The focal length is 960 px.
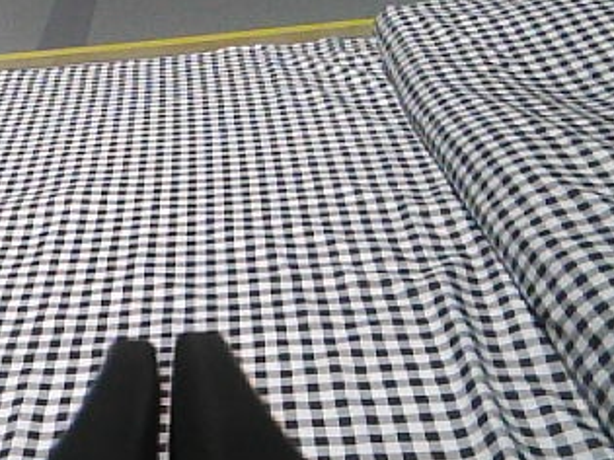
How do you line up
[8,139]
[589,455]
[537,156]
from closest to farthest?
[589,455]
[537,156]
[8,139]

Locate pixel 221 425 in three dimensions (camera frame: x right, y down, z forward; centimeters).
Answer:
(-0.8, 1.9, 9.5)

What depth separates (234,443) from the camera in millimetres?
92

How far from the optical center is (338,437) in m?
0.765

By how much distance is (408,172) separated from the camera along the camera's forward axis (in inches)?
44.05

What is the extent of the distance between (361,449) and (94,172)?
562 mm

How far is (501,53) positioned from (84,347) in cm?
67.6

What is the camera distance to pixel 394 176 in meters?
1.112

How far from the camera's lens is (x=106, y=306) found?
36.34 inches

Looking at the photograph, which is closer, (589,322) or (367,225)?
(589,322)

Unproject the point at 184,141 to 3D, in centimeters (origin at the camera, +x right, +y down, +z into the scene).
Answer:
(-15.6, -11.3, 122.6)

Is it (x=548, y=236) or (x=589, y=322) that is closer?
(x=589, y=322)

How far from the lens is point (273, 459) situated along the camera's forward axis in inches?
3.60

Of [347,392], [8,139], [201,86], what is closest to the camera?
[347,392]

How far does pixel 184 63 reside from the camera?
1467 millimetres

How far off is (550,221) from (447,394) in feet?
0.651

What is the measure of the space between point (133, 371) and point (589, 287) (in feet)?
2.417

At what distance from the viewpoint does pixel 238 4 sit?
3251 mm

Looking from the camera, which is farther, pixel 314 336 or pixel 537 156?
pixel 537 156

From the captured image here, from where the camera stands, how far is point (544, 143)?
100.7 centimetres

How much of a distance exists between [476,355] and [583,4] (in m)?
0.673

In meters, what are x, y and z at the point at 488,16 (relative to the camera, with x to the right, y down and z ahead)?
(0.244, -0.291, 1.351)

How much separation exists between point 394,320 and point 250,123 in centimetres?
46.0
